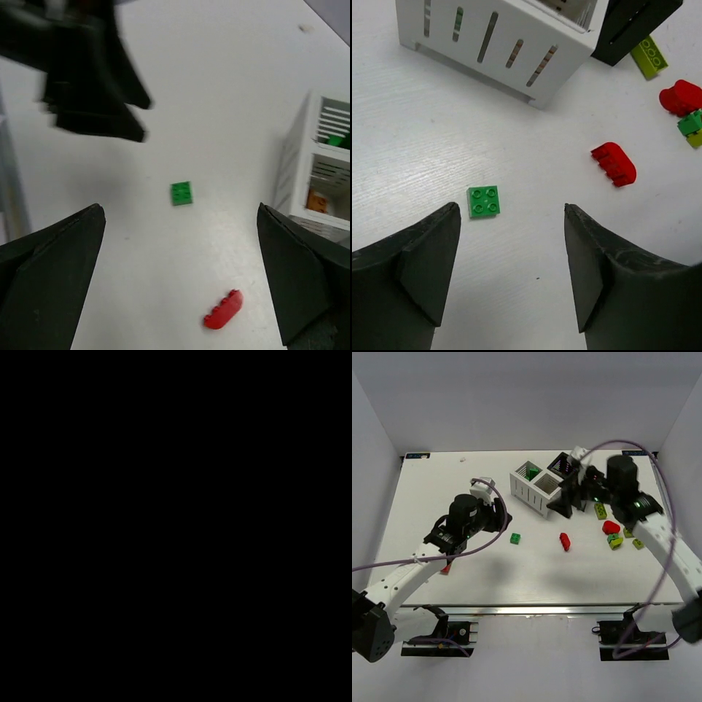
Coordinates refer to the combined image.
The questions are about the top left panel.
The estimated depth of point <203, 202> from the camera is 46.2 cm.
The estimated depth of point <232, 252> from the camera is 42.4 cm.
The estimated depth of point <203, 338> from the camera is 38.0 cm.
The estimated depth of point <18, 305> from the camera is 7.9 cm.
The estimated depth of point <296, 168> from the camera is 33.6 cm.
The estimated depth of point <202, 38> from the camera is 62.2 cm.
From the viewpoint of this photo, point <5, 237> is 46.6 cm away.
From point <203, 338> to point <202, 38> it is 57.3 cm.
